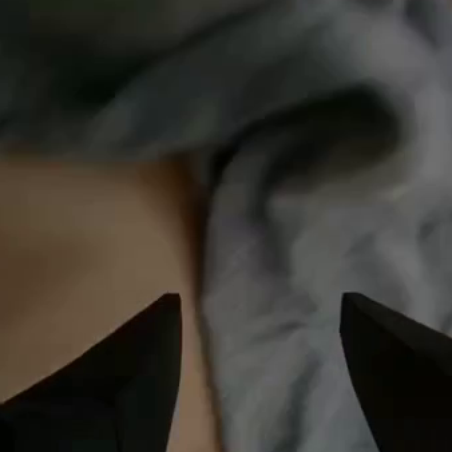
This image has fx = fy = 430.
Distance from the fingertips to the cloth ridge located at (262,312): 0.074 metres.
